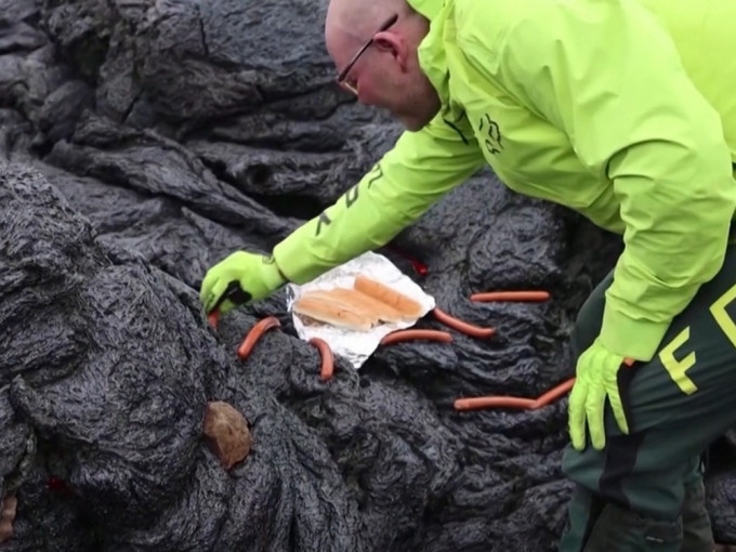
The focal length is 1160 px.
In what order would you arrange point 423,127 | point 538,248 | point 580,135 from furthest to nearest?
1. point 538,248
2. point 423,127
3. point 580,135

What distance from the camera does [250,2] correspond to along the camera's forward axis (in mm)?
3557

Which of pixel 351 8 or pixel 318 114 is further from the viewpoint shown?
pixel 318 114

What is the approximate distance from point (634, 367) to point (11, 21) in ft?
8.05

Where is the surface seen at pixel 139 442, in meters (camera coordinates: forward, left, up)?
(2.16, 0.43, -0.31)

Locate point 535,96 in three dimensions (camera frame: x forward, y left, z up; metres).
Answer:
(2.02, -0.29, 0.31)

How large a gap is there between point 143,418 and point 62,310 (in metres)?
0.26

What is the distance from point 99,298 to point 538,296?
4.66 feet

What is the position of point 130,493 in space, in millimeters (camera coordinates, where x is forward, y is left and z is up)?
(2166, 444, -405)

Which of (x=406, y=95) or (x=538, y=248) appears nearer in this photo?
(x=406, y=95)

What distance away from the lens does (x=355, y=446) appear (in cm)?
272

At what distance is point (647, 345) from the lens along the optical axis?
2.27m

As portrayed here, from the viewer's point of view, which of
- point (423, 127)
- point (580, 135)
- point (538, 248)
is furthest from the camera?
point (538, 248)

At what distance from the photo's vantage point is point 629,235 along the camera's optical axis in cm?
208

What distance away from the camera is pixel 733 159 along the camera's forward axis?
215 centimetres

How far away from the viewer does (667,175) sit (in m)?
1.95

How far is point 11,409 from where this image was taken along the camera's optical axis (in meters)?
2.08

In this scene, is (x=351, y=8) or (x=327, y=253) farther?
(x=327, y=253)

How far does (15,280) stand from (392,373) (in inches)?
47.9

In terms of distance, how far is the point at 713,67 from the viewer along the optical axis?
2.11m

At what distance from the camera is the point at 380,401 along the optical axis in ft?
9.42

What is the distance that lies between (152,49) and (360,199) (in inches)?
42.4

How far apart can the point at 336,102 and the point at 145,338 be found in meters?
1.61
